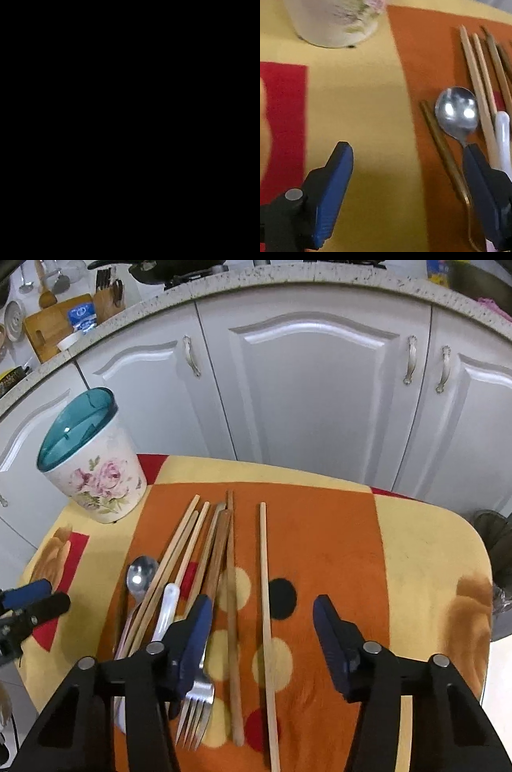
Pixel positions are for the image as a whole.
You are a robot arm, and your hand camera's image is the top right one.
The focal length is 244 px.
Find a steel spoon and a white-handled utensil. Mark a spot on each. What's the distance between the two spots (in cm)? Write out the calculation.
Steel spoon: pixel (457, 111), depth ≈ 18.2 cm
White-handled utensil: pixel (503, 145), depth ≈ 18.4 cm
Gap across the image ≈ 5.0 cm
Depth gap = 18.4 - 18.2 = 0.2 cm
Total distance = √(gap across the image² + depth gap²) = √(5.0² + 0.2²) = 5.0 cm
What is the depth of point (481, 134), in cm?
19.2
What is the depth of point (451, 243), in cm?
14.3
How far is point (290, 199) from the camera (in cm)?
7.3
